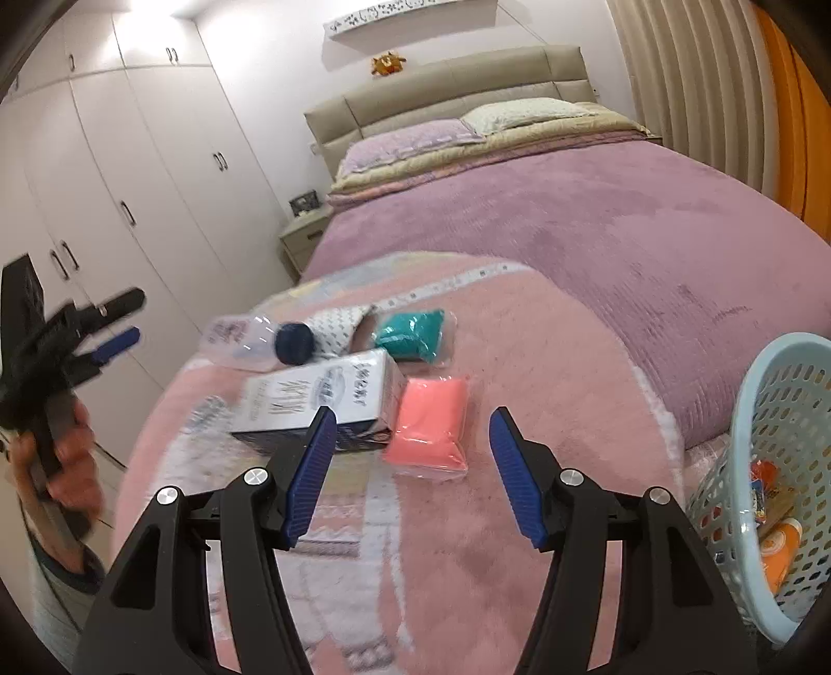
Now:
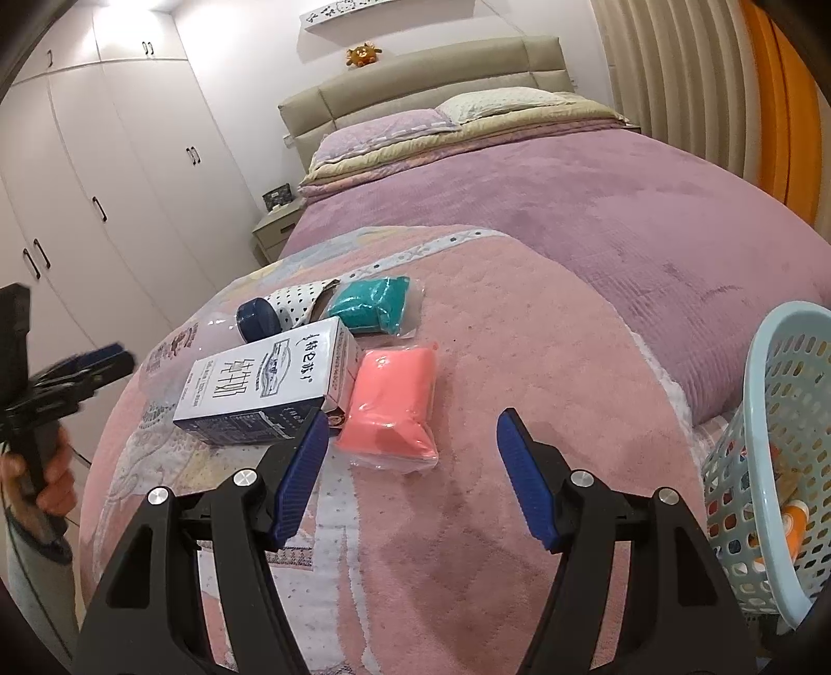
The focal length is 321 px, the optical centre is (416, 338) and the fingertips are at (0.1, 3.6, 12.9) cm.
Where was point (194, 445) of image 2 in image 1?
[244, 452]
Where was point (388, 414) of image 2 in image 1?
[428, 433]
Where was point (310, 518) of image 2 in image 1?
[357, 517]
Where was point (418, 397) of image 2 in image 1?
[453, 420]
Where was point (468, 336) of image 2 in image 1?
[494, 367]
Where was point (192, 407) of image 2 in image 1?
[250, 421]
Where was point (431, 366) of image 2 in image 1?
[464, 394]
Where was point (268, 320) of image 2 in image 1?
[313, 344]
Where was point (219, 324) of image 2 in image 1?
[265, 342]
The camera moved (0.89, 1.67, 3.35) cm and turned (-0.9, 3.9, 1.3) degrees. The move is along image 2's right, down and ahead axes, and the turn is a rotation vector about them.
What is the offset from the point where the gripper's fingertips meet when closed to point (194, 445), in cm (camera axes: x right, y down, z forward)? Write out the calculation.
Match in image 1: (244, 452)
Lens distortion: too large to triangulate
Estimated depth: about 19.7 cm
Right of the camera: about -17.5 cm
Down from the camera: about 8.4 cm
From the fingertips = (right, down, depth) - fingertips = (-17.5, 8.4, 19.7) - (0.1, 3.6, 12.9) = (-17.6, 4.8, 6.8) cm
Between the fingers? no
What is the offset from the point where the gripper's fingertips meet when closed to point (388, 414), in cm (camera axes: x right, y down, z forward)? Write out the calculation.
Match in image 1: (428, 433)
Lens distortion: too large to triangulate
Estimated depth: about 14.3 cm
Right of the camera = (x - centre x) * depth / focal length = (388 - 416) * 14.3 / 321 = -1.2 cm
Down from the camera = (y - centre y) * depth / focal length = (414 - 338) * 14.3 / 321 = 3.4 cm
From the fingertips = (right, down, depth) - fingertips = (-1.2, 3.4, 14.3) - (0.1, 3.6, 12.9) = (-1.3, -0.2, 1.4) cm
Between the fingers? maybe
